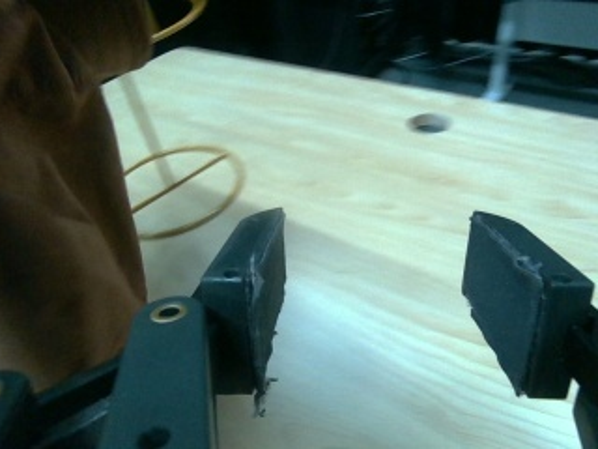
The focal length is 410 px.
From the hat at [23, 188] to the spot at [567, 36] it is 1821 mm.
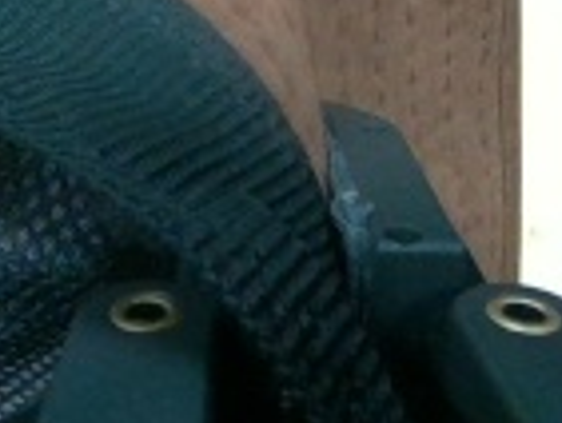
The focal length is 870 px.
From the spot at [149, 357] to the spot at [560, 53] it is 310 mm.
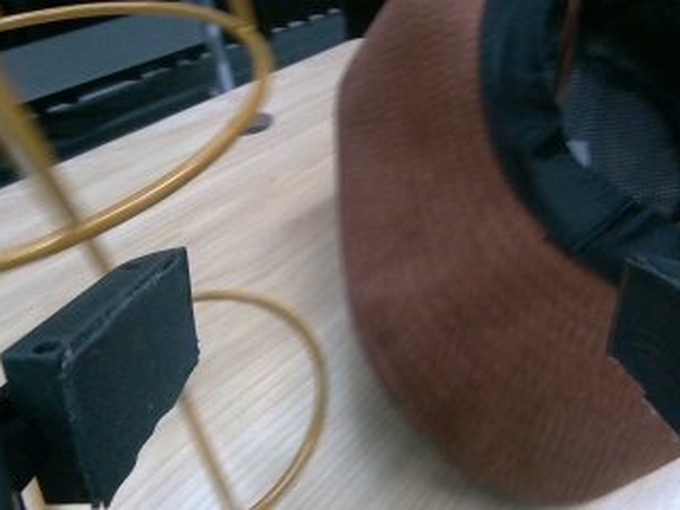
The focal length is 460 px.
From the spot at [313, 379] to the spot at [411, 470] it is 76 mm.
